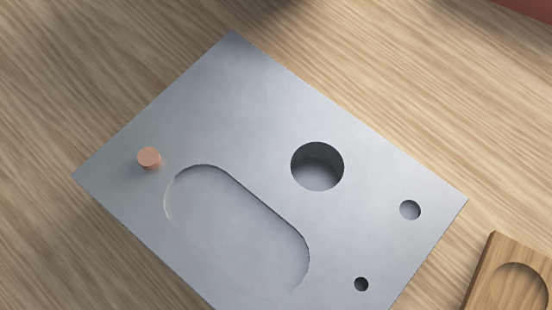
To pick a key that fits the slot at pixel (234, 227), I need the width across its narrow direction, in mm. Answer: approximately 45 millimetres
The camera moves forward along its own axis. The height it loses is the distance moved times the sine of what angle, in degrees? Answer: approximately 66 degrees
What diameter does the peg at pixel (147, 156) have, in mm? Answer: approximately 13 millimetres
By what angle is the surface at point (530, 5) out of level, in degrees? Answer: approximately 90 degrees
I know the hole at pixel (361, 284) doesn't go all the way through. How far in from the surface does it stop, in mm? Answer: approximately 15 millimetres
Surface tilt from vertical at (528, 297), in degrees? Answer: approximately 90 degrees
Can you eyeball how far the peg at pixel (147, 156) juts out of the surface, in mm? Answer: approximately 7 millimetres
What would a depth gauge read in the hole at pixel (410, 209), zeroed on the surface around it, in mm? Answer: approximately 5 millimetres
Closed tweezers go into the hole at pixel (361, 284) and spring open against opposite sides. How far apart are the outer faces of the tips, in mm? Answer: approximately 8 millimetres
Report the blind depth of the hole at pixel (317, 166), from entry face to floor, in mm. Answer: approximately 26 millimetres
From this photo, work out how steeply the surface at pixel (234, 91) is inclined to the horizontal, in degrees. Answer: approximately 0 degrees
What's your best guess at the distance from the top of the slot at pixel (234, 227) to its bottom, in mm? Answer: approximately 4 millimetres
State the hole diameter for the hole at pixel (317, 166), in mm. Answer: approximately 34 millimetres
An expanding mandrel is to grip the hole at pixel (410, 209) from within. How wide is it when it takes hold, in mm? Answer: approximately 13 millimetres
